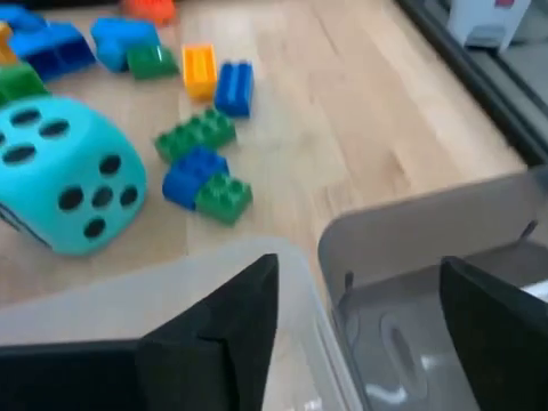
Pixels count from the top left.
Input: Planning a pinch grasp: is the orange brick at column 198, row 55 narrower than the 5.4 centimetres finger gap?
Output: yes
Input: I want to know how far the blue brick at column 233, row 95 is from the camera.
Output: roughly 35.2 centimetres
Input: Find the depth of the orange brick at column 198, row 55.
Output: roughly 38.9 centimetres
